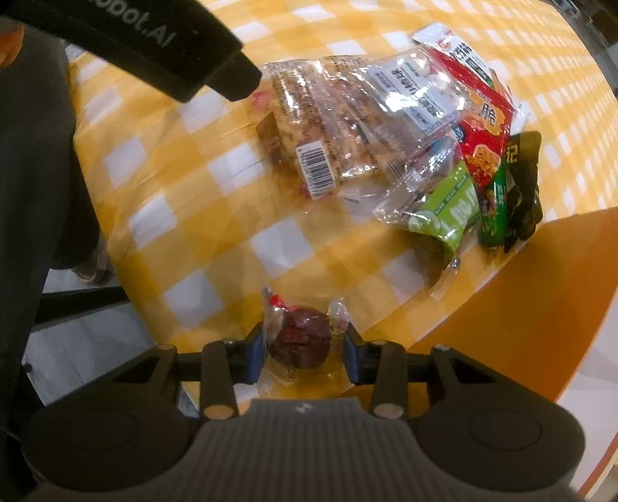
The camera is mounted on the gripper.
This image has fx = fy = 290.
Between the green packet @ 444,216 and the dark packet @ 525,181, the one that lies farther from the camera is the dark packet.
Between the red packet @ 483,127 and the grain bar pack @ 320,127, the one that lies farther from the camera is the red packet.
Between the orange box @ 540,293 and the surface at 312,38, the one that lies farther from the camera is the surface at 312,38.
Between the surface at 100,344 and the surface at 502,134, the one that lies farther from the camera is the surface at 100,344.
Between the surface at 330,213 and the surface at 432,230, the one that lies farther from the camera is the surface at 330,213.
Measured from the camera, the surface at 185,210 is sixteen centimetres away.
In this image, the depth of the surface at 139,244 is roughly fifteen centimetres.
Taking depth into account, the dark packet @ 525,181 and the surface at 139,244 are twenty-five centimetres apart.
